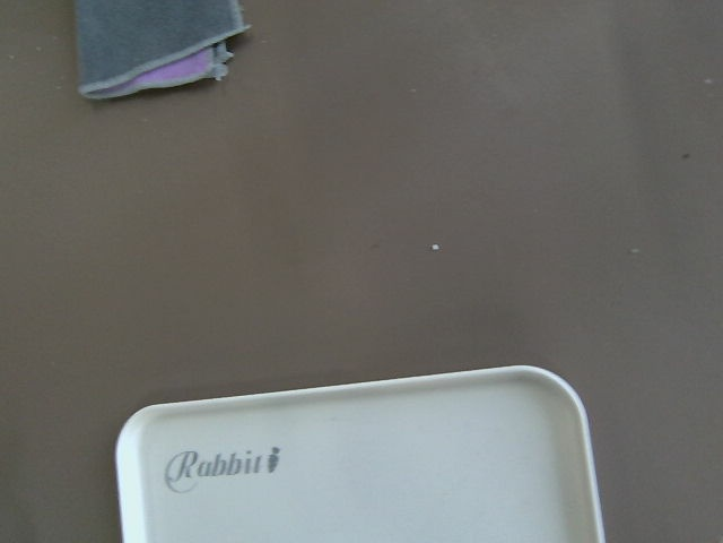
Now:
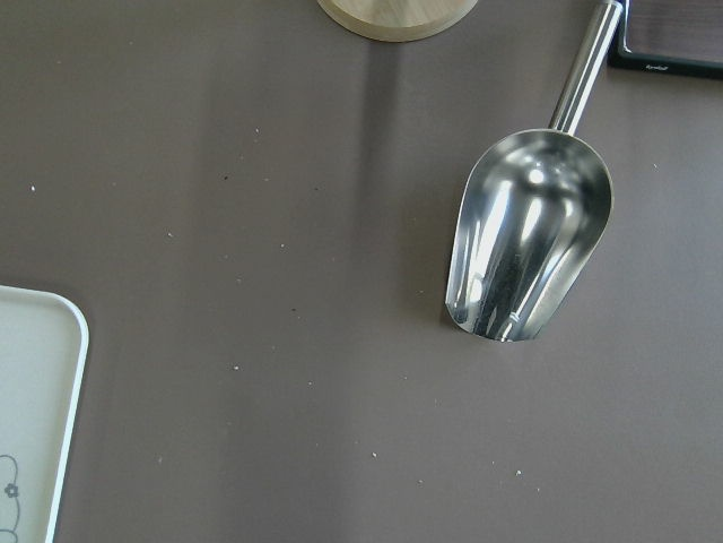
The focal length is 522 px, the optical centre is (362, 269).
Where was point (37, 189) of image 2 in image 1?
[442, 246]
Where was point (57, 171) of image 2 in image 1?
[456, 217]
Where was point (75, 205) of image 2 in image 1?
[494, 251]
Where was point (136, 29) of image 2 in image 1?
[491, 15]
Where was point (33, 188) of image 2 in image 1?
[435, 246]
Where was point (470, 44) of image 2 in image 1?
out of view
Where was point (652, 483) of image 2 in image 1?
out of view
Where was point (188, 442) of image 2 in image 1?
out of view
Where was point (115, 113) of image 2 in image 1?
[504, 125]
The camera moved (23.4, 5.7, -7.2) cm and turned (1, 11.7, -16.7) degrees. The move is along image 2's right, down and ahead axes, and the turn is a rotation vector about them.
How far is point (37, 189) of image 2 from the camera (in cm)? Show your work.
Same point in image 1: (442, 246)
Lens distortion: small
Corrected for the turn = (442, 246) rotated by (-1, -11.7, 16.7) degrees = (338, 264)
Shift in x = 338 − 37 = 301 px
Pixels from centre = 338 − 362 = -24 px
Depth = (focal length × move right − pixels from centre × move ahead) / shift = (522 × 23.4 − (-24) × (-7.2)) / 301 = (12214.8 − 172.8) / 301 = 12042 / 301 = 40.0 cm
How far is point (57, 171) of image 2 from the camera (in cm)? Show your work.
Same point in image 1: (456, 217)
Lens distortion: small
Corrected for the turn = (456, 217) rotated by (-1, -11.7, 16.7) degrees = (359, 240)
Shift in x = 359 − 57 = 302 px
Pixels from centre = 359 − 362 = -3 px
Depth = (focal length × move right − pixels from centre × move ahead) / shift = (522 × 23.4 − (-3) × (-7.2)) / 302 = (12214.8 − 21.6) / 302 = 12193.2 / 302 = 40.4 cm
